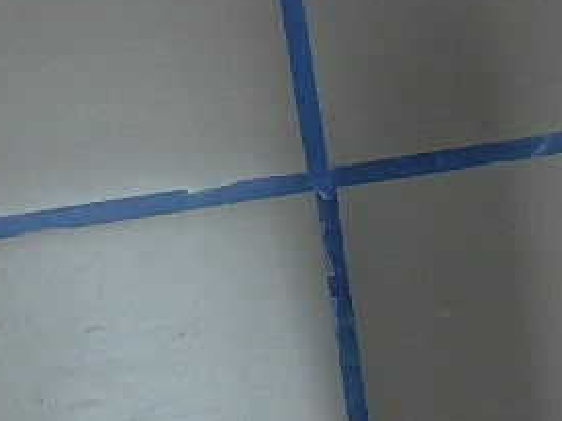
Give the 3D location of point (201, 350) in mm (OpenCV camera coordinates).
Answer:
(-39, 68, 458)

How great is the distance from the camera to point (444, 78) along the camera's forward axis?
0.44 metres

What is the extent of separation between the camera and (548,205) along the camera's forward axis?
447 millimetres

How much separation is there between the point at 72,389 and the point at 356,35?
21.7 centimetres

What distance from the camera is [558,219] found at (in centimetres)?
44.8

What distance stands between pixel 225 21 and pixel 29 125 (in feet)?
0.33

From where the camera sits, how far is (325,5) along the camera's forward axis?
17.06 inches

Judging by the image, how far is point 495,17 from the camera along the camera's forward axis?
1.424ft

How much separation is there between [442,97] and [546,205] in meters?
0.07

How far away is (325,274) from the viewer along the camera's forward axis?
1.483 feet

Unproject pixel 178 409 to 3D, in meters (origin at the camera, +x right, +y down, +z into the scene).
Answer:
(-0.050, 0.098, 0.463)

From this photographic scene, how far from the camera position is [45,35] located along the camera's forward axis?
0.44 metres

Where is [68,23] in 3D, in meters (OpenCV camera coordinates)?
(-0.095, -0.084, 0.435)

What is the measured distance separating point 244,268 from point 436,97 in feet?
0.40

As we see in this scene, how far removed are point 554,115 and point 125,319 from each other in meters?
0.22

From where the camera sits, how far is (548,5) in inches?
17.05

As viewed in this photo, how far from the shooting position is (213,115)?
441 mm

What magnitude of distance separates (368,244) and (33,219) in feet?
0.52
